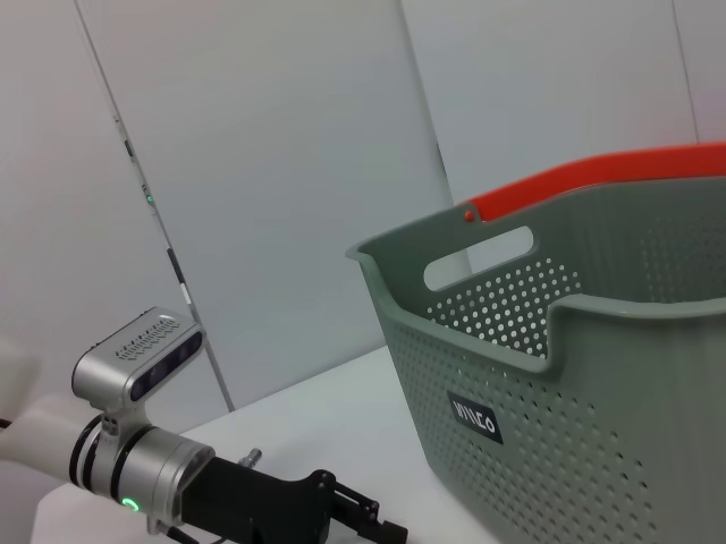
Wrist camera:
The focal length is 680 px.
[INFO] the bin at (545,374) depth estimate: 321 mm.
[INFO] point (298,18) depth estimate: 833 mm.
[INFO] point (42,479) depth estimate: 810 mm.
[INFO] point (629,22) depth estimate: 583 mm.
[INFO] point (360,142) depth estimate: 880 mm.
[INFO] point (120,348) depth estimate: 481 mm.
